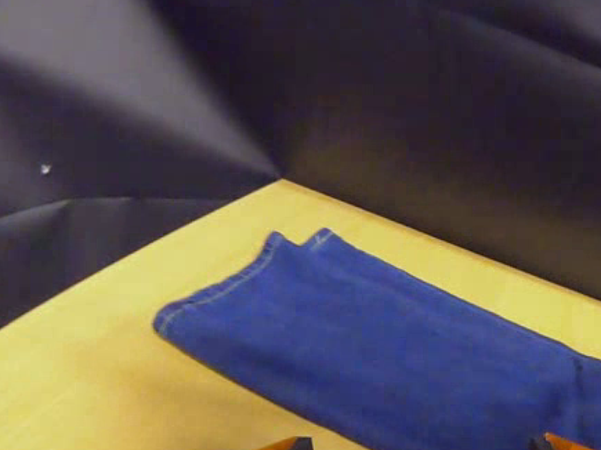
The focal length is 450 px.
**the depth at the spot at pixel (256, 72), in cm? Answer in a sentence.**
The z-distance from the camera to the spot at pixel (256, 72) is 46.2 centimeters.

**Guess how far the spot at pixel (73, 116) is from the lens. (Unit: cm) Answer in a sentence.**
In camera coordinates, the spot at pixel (73, 116) has a depth of 48.6 centimeters.

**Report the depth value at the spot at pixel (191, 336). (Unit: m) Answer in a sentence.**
The distance between the lens and the spot at pixel (191, 336) is 0.315 meters.

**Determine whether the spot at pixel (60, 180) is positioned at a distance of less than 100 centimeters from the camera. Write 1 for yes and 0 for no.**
1

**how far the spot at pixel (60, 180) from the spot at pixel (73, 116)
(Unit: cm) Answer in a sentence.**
The Euclidean distance from the spot at pixel (60, 180) to the spot at pixel (73, 116) measures 9.2 centimeters.

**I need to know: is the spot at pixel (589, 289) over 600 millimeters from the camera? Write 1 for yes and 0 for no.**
0

